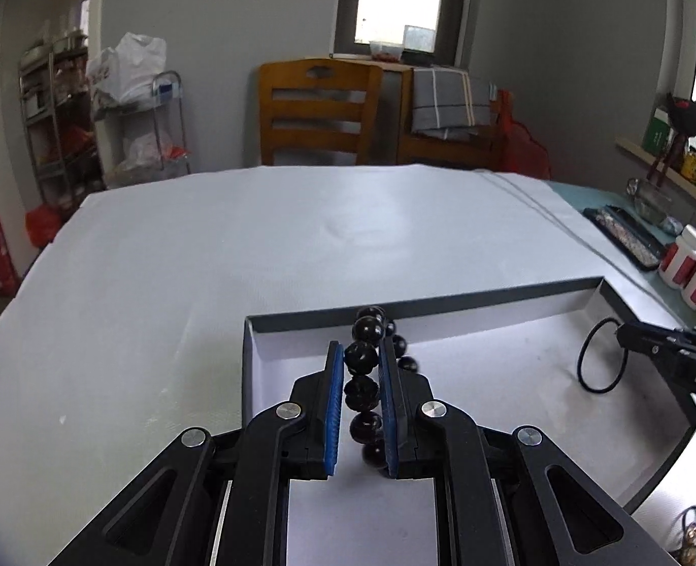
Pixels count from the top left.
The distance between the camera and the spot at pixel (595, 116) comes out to 70.8 cm.
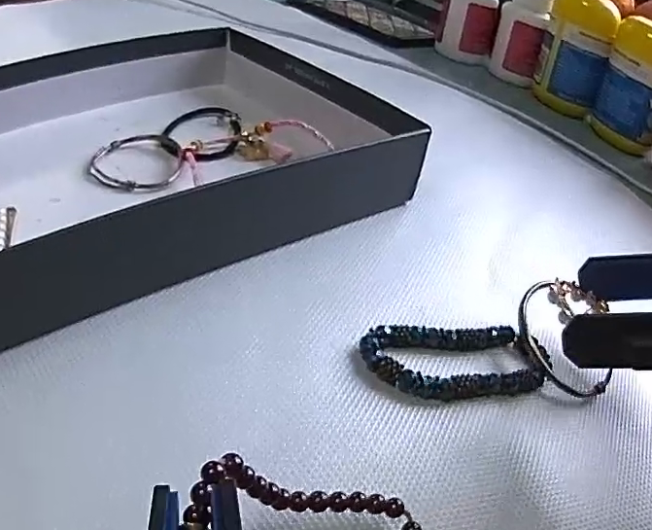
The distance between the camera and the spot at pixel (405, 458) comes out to 17.8 cm.
